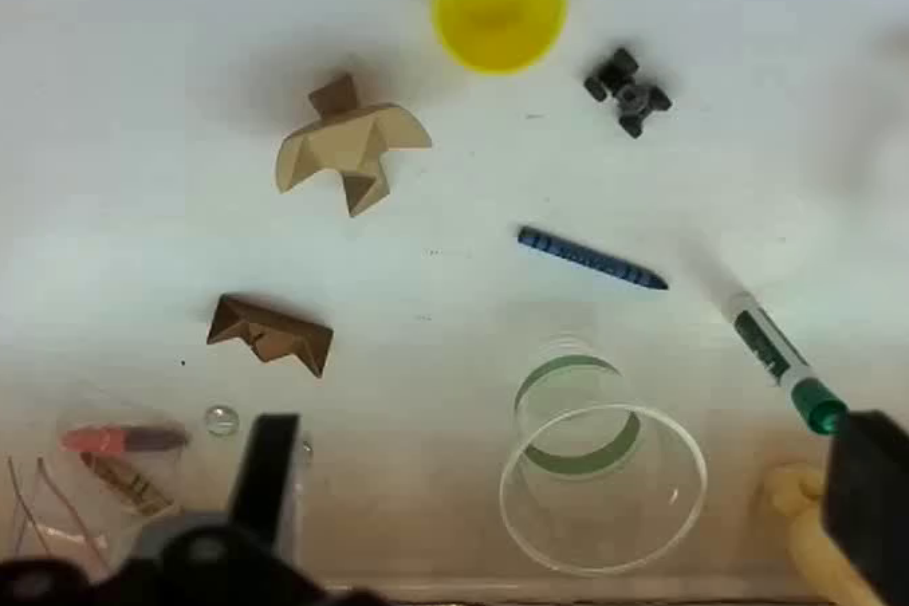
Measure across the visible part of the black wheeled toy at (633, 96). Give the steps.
True size ≈ 3.6 cm
Opposite edges: (601, 62), (651, 116)
Size in the image = sqrt((651 - 601)^2 + (116 - 62)^2) = 74 px
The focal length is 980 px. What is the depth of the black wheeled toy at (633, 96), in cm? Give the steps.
Depth = focal length * true size / size in the image = 980 * 3.6 / 74 = 47.7 cm
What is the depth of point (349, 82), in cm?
47.3
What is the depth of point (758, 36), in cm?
46.7
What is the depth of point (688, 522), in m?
0.566
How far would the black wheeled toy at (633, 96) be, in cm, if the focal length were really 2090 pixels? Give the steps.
Depth = focal length * true size / size in the image = 2090 * 3.6 / 74 = 101.7 cm
